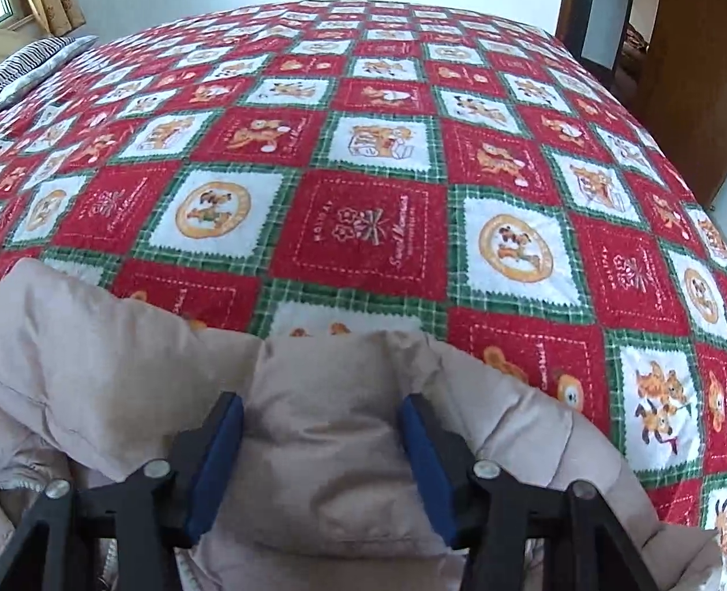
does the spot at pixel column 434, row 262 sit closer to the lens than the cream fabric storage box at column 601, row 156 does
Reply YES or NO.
not in frame
